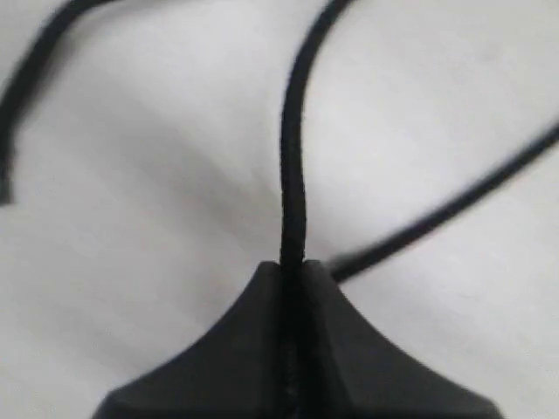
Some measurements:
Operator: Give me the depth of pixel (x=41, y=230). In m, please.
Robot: About 0.163 m from the camera.
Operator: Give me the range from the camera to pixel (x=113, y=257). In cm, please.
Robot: I'd estimate 16.8 cm.
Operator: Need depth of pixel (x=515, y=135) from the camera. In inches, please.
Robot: Roughly 6.9 in from the viewpoint.
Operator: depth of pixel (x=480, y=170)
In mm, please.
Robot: Its depth is about 176 mm.
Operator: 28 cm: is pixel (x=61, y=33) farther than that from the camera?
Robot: no
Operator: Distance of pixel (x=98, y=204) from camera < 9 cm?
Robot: no
